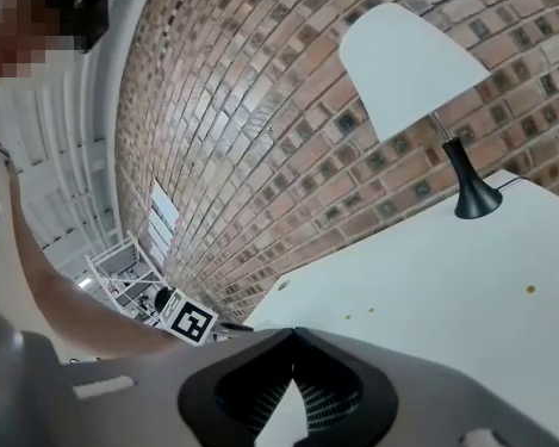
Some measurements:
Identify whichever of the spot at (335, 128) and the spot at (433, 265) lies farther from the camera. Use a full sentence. Between the spot at (335, 128) and the spot at (433, 265), the one lying at greater depth is the spot at (335, 128).
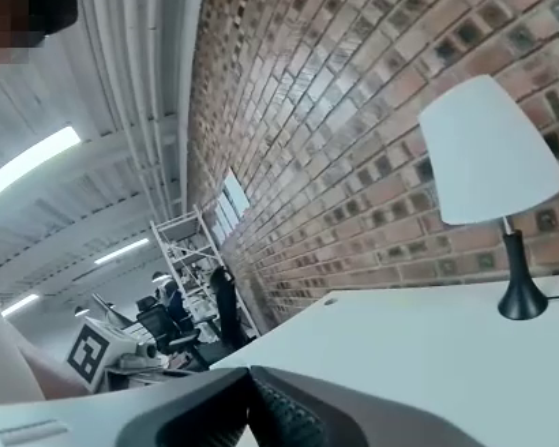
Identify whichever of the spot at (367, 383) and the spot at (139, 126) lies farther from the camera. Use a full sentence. Between the spot at (367, 383) and the spot at (139, 126), the one lying at greater depth is the spot at (139, 126).
